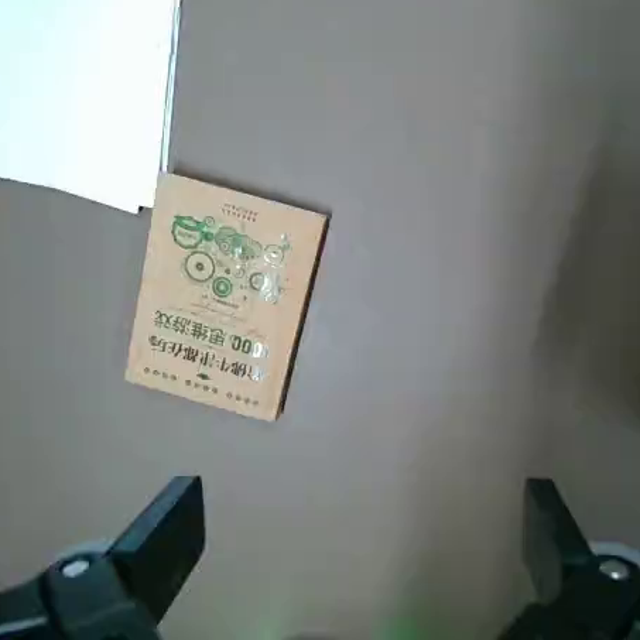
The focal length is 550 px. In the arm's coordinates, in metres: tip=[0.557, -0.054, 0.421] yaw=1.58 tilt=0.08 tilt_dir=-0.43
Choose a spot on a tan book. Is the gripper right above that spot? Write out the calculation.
Tan book: at (232, 257)
Spot straight below the gripper: (409, 277)
Gap right in the picture ≈ -0.178 m
Gap up in the picture ≈ 0.023 m
Picture right, in the arm's axes = (cos(yaw), sin(yaw)) = (cos(1.58), sin(1.58)) = (-0.009, 1.000)
Picture up, in the arm's axes = (-sin(yaw), cos(yaw)) = (-1.000, -0.009)
Move = gap right × picture right + gap up × picture up = -0.178 × (-0.009, 1.000) + 0.023 × (-1.000, -0.009) = (-0.021, -0.178) m
Target = tip + move = (0.557, -0.054) + (-0.021, -0.178) = (0.536, -0.232) m
Length of the move = √((-0.021)² + (-0.178)²) = 0.179 m
Lined up (within 0.02 m)? 0.179 ≥ 0.02, so no
